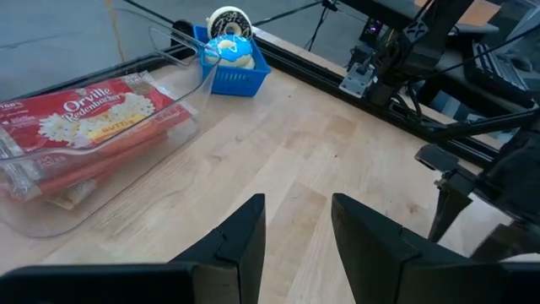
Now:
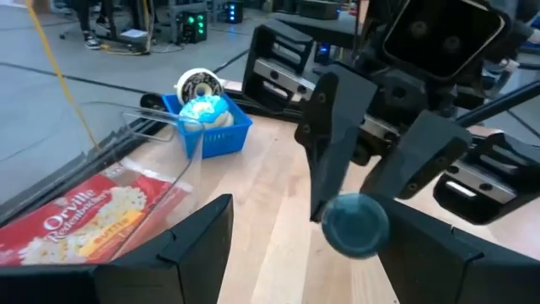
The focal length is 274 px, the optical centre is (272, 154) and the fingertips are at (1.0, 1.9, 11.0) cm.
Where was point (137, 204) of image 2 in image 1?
[144, 112]
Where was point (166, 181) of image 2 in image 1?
[175, 100]
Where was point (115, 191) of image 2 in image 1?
[129, 96]
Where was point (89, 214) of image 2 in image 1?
[102, 108]
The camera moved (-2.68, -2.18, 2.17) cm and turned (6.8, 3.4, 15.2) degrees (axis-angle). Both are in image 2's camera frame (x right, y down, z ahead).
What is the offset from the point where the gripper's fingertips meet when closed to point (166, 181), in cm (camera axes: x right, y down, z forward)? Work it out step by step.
Match in image 1: (175, 100)
Lens distortion: small
With the camera's turn undone = (175, 100) rotated by (-6.8, -3.4, -15.2) degrees = (151, 162)
Shift in y = 162 - 181 = -19 px
Pixels from centre = 162 - 154 = 8 px
Depth = (focal length * move down - pixels from centre * move ahead) / shift = (274 * (-2.18) - 8 * 2.17) / (-19) = (-597.32 - 17.36) / (-19) = -614.68 / (-19) = 32.4 cm
Right of the camera = (x - centre x) * depth / focal length = (166 - 272) * 32.4 / 274 = -12.5 cm
Down from the camera = (y - centre y) * depth / focal length = (181 - 154) * 32.4 / 274 = 3.2 cm
Offset = (right, down, depth) - fingertips = (-12.5, 3.2, 32.4) - (1.0, 1.9, 11.0) = (-13.5, 1.3, 21.4) cm
Would the fingertips close on that exact spot? no
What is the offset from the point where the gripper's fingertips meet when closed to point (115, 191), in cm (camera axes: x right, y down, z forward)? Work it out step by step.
Match in image 1: (129, 96)
Lens distortion: small
With the camera's turn undone = (129, 96) rotated by (-6.8, -3.4, -15.2) degrees = (103, 170)
Shift in y = 170 - 191 = -21 px
Pixels from centre = 170 - 154 = 16 px
Depth = (focal length * move down - pixels from centre * move ahead) / shift = (274 * (-2.18) - 16 * 2.17) / (-21) = (-597.32 - 34.72) / (-21) = -632.04 / (-21) = 30.1 cm
Right of the camera: about -17.4 cm
Down from the camera: about 4.1 cm
Offset = (right, down, depth) - fingertips = (-17.4, 4.1, 30.1) - (1.0, 1.9, 11.0) = (-18.4, 2.2, 19.1) cm
Would the fingertips close on that exact spot? no
